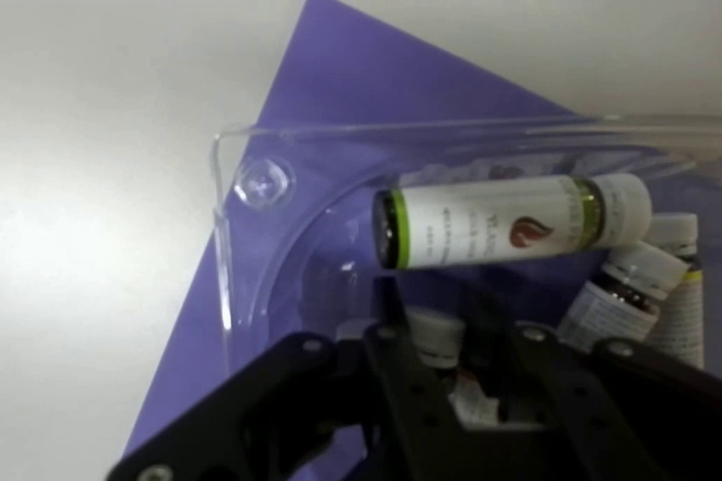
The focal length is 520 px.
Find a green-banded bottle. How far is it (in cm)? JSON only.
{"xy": [491, 224], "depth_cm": 14.6}
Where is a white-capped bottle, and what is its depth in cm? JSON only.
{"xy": [435, 338], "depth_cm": 14.7}
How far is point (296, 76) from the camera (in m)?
0.18
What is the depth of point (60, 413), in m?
0.19
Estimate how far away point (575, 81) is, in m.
0.19
